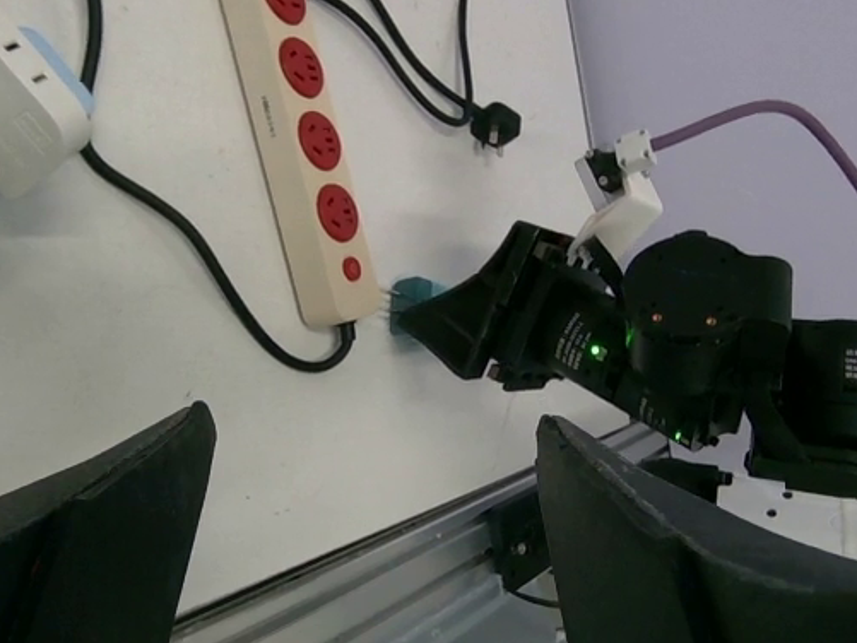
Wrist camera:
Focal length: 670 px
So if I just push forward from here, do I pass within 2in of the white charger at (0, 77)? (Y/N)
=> N.
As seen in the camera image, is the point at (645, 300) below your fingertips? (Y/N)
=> N.
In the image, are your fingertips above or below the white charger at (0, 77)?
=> Below.
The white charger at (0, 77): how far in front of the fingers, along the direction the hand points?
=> 13.2cm.
